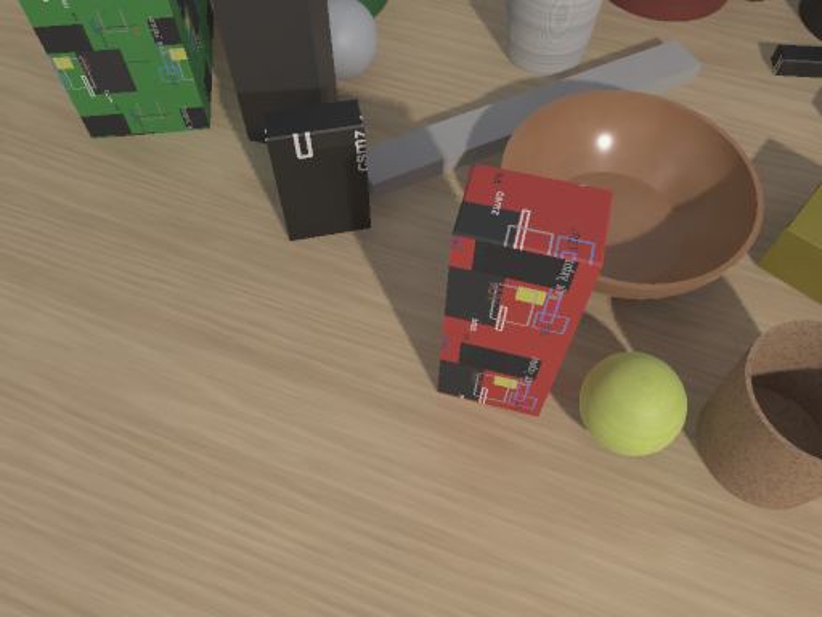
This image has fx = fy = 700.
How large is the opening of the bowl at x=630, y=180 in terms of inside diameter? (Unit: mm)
109mm
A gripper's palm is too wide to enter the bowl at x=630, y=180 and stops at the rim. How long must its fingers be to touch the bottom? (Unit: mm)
32mm
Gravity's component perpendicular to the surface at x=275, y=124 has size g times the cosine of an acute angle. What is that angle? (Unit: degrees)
0 deg
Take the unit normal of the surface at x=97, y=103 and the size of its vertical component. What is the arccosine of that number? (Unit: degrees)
90 deg
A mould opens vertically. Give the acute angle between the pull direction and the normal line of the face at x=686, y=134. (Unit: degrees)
68 deg
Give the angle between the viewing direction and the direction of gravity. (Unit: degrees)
31 deg
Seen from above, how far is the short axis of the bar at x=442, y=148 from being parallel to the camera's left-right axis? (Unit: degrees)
63 deg
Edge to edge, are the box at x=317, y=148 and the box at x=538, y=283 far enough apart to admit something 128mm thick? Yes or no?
no
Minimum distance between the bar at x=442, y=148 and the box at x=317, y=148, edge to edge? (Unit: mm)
5mm
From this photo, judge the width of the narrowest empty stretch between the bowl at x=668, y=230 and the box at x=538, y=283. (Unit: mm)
23mm
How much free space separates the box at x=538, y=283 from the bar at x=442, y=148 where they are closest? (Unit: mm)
86mm
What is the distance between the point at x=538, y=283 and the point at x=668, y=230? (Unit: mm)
156mm
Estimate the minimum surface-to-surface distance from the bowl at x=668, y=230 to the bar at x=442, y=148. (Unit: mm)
16mm
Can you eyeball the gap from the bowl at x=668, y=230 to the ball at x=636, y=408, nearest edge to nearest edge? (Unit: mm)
25mm
